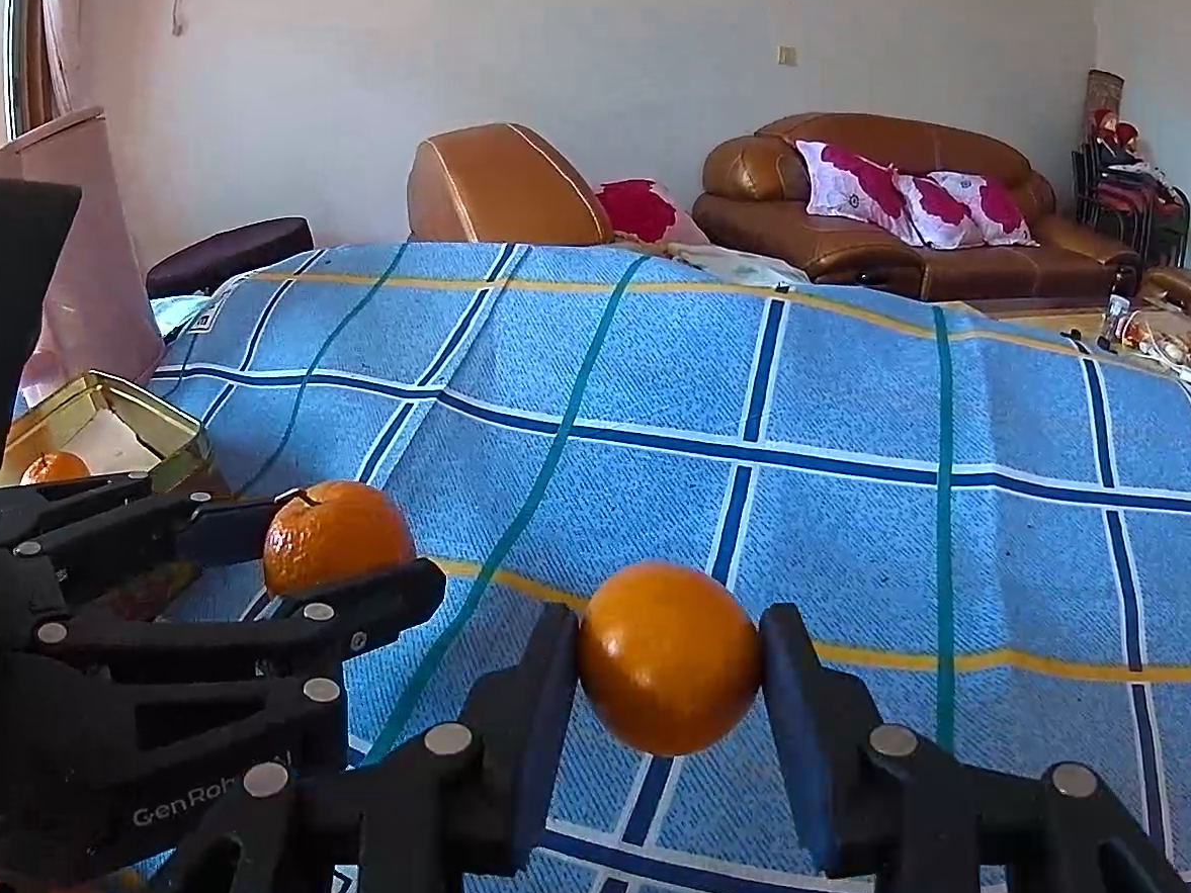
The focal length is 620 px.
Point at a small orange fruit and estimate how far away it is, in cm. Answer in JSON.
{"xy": [670, 660], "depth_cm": 10.3}
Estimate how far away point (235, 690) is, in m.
0.084
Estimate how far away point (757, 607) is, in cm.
19.7
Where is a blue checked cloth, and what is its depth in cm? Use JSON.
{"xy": [1165, 588], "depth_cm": 17.5}
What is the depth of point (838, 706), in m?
0.083
